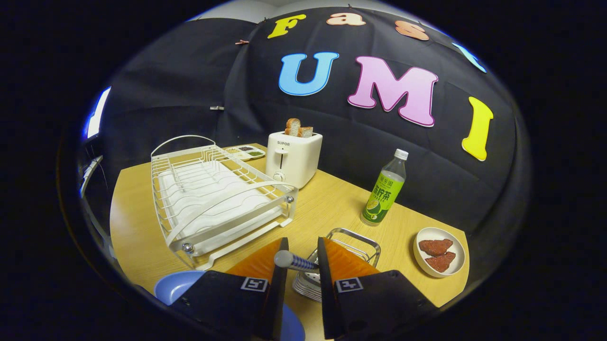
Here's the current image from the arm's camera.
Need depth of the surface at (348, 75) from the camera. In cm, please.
Roughly 46.6 cm from the viewpoint.
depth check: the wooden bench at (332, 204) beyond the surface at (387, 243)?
Yep
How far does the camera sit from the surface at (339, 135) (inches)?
Somewhere near 22.9 in.
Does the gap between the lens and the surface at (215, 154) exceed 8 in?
Yep
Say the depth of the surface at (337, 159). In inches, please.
Somewhere near 24.4 in.
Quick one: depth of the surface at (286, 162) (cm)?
It's roughly 38.4 cm from the lens.
